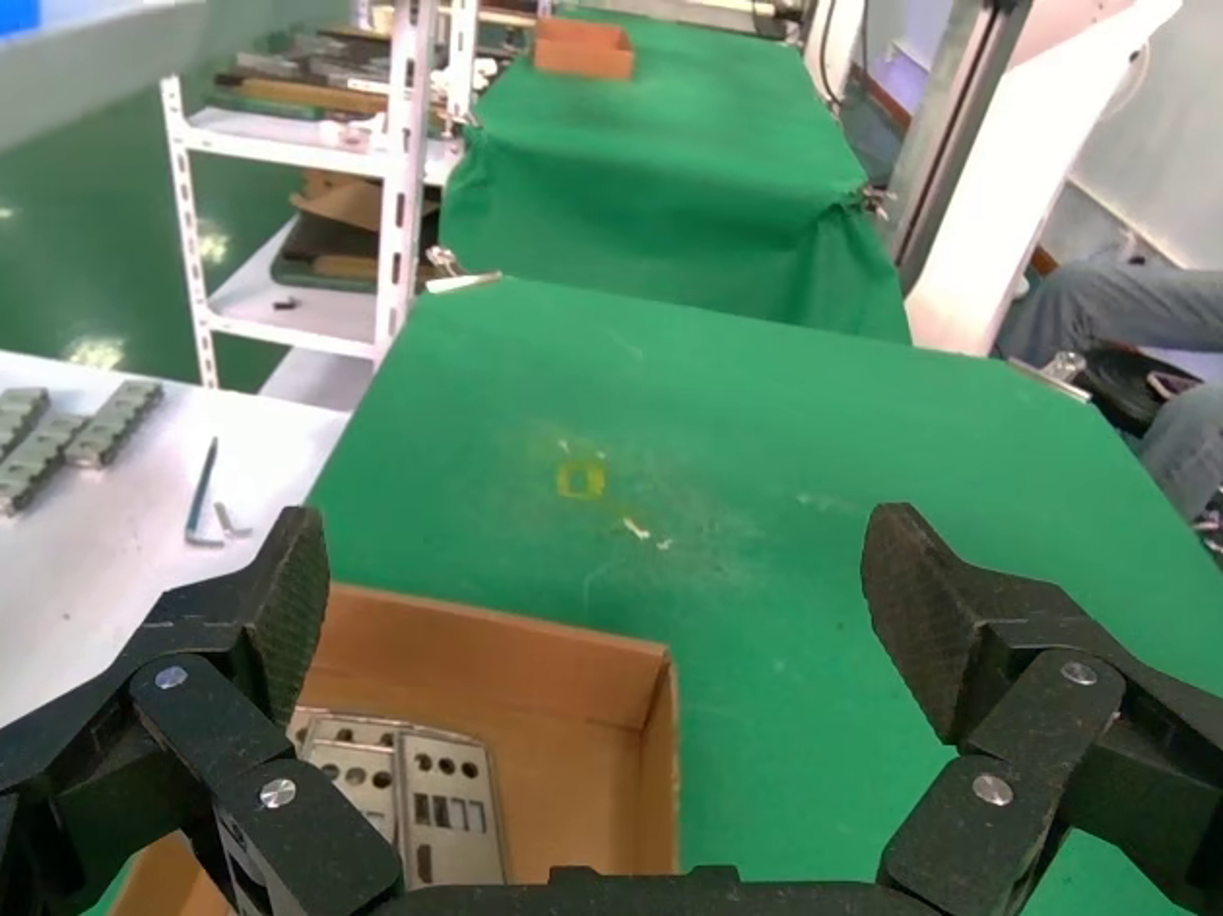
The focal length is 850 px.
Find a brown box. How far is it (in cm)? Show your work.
Pixel: (581, 47)
Edge pixels: (535, 42), (633, 55)
Size in the image = √((633 − 535)² + (55 − 42)²) = 99 px
Physical size ≈ 18.9 cm
Distance = focal length × physical size ÷ size in the image = 850 × 18.9 ÷ 99 = 162.3 cm
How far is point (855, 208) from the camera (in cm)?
124.7
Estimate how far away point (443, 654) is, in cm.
40.2
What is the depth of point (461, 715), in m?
0.407
